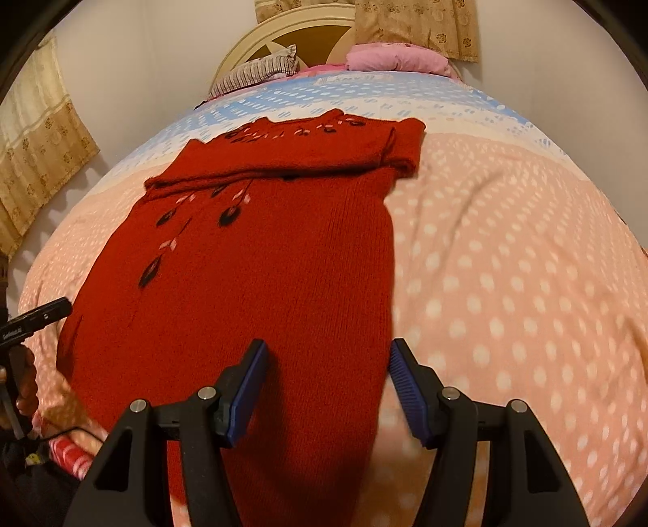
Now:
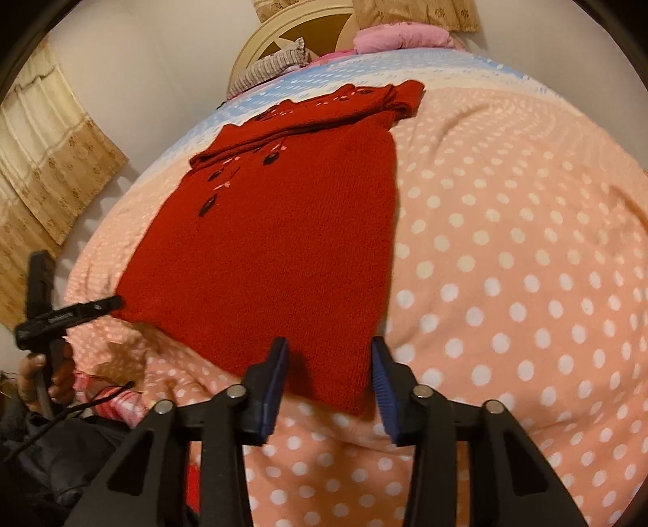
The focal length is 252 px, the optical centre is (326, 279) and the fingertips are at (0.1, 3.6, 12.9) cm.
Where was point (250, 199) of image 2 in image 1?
[201, 277]
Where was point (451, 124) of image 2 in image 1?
[463, 202]
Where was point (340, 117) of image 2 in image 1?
[324, 167]
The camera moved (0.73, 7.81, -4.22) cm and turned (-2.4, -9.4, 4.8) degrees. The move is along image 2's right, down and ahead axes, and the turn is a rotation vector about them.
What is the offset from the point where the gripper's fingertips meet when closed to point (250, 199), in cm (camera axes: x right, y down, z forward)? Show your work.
In image 1: (201, 277)
Lens distortion: too large to triangulate
Estimated depth ≈ 21.6 cm
Right of the camera ≈ -7.0 cm
Down from the camera ≈ -7.4 cm
Offset = (right, down, depth) - fingertips = (-7.0, -7.4, 21.6) - (0.1, 3.6, 12.9) = (-7.1, -11.0, 8.7) cm
Between the fingers? no
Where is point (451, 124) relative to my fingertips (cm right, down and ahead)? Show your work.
In image 1: (463, 202)
Lens distortion: too large to triangulate
Estimated depth ≈ 19.4 cm
Right of the camera ≈ 12.5 cm
Down from the camera ≈ -15.6 cm
Offset = (right, down, depth) - fingertips = (12.5, -15.6, 19.4) - (0.1, 3.6, 12.9) = (12.4, -19.2, 6.5) cm
Between the fingers? no
